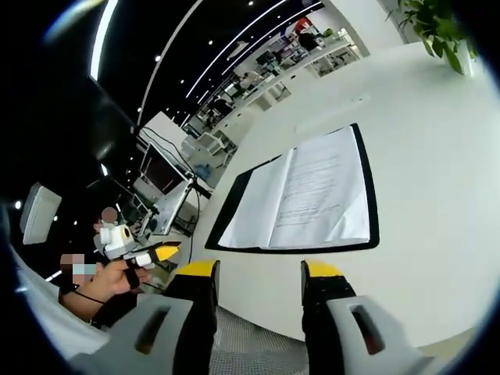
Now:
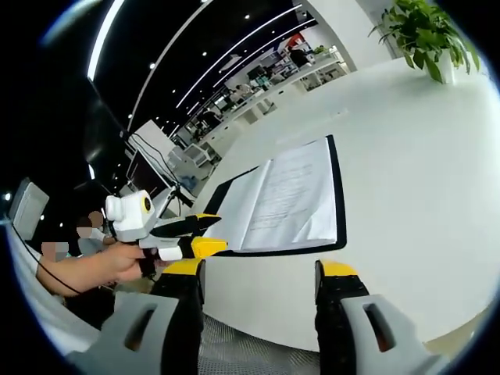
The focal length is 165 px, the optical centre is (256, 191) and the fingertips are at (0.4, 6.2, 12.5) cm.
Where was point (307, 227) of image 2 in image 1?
[341, 225]
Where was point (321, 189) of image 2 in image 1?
[352, 183]
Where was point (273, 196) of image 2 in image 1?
[301, 189]
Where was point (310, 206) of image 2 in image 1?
[342, 202]
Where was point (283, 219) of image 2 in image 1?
[313, 215]
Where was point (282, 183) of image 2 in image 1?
[309, 175]
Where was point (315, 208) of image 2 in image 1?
[347, 204]
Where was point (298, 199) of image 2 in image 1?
[328, 194]
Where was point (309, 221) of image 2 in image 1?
[343, 218]
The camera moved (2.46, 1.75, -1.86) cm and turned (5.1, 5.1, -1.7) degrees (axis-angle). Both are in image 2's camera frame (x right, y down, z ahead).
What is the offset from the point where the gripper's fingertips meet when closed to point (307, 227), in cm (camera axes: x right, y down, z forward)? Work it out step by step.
Match in image 1: (341, 225)
Lens distortion: too large to triangulate
Estimated depth ≈ 24.5 cm
Right of the camera ≈ 7.9 cm
Down from the camera ≈ 5.7 cm
Offset = (right, down, depth) - fingertips = (7.9, 5.7, 24.5) - (0.4, 6.2, 12.5) = (7.5, -0.5, 12.0) cm
Is that point where the fingertips would close? no
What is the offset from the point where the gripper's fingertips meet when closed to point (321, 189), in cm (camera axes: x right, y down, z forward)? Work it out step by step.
Match in image 1: (352, 183)
Lens distortion: too large to triangulate
Estimated depth ≈ 28.5 cm
Right of the camera ≈ 11.7 cm
Down from the camera ≈ -0.3 cm
Offset = (right, down, depth) - fingertips = (11.7, -0.3, 28.5) - (0.4, 6.2, 12.5) = (11.3, -6.5, 16.0) cm
Is that point where the fingertips would close? no
